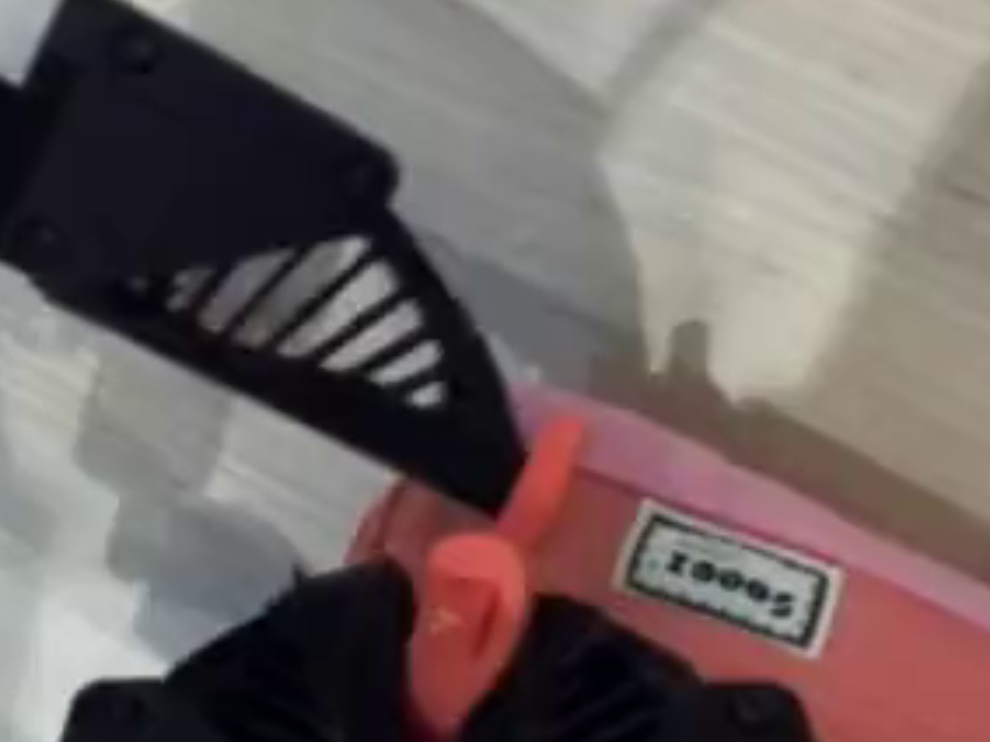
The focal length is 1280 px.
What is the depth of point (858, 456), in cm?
25.9
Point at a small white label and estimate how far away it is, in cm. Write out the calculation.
Position in the image: (757, 586)
Edges: (626, 541), (830, 614)
Size in the image = √((830 - 626)² + (614 - 541)²) = 217 px
Actual size ≈ 3.7 cm
Depth = focal length · actual size / size in the image = 1280 · 3.7 / 217 = 21.8 cm
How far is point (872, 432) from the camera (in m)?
0.26
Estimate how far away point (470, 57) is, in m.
0.26
